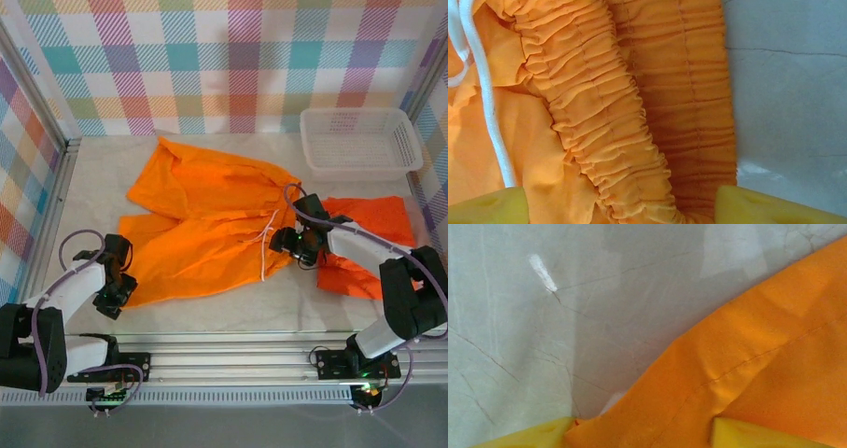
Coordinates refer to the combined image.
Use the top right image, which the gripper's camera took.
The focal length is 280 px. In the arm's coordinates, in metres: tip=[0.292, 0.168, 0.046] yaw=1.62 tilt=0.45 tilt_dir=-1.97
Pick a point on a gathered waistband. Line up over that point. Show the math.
Gathered waistband: pixel (604, 109)
Spot straight below the gripper: (628, 189)
Gap right in the picture ~ -0.010 m
Gap up in the picture ~ 0.028 m
Picture right, in the arm's axes = (cos(yaw), sin(yaw)) = (cos(1.62), sin(1.62)) = (-0.049, 0.999)
Picture up, in the arm's axes = (-sin(yaw), cos(yaw)) = (-0.999, -0.049)
Move = gap right * picture right + gap up * picture up = -0.010 * (-0.049, 0.999) + 0.028 * (-0.999, -0.049) = (-0.027, -0.011) m
Target = tip + move = (0.292, 0.168) + (-0.027, -0.011) = (0.265, 0.157) m
Length of the move = sqrt((-0.027)**2 + (-0.011)**2) = 0.029 m
Lined up before the move (within 0.02 m)? 0.029 >= 0.02, so no
